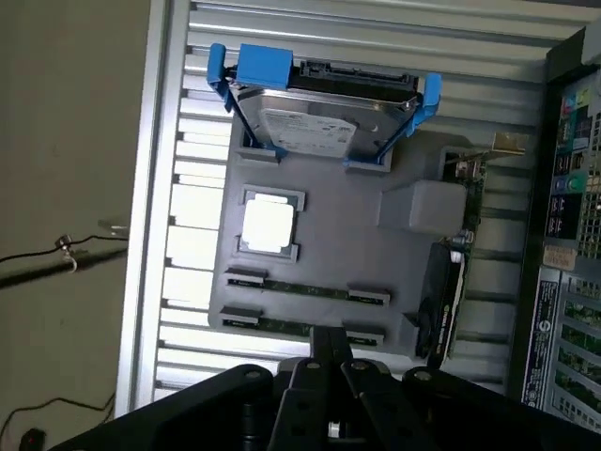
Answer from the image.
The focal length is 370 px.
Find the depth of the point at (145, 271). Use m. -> Its depth is about 0.354 meters.
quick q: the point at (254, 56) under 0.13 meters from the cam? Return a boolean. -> false
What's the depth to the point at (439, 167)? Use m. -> Approximately 0.295 meters.
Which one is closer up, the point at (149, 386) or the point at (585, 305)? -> The point at (585, 305), it seems.
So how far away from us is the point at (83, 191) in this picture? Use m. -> Somewhere near 1.206 meters.
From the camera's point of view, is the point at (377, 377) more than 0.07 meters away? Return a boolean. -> true
